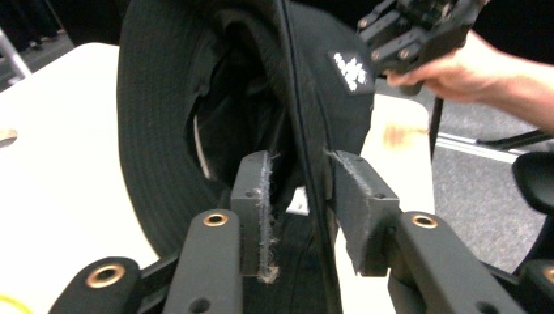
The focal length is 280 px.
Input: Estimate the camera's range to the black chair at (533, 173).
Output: 31.0 cm
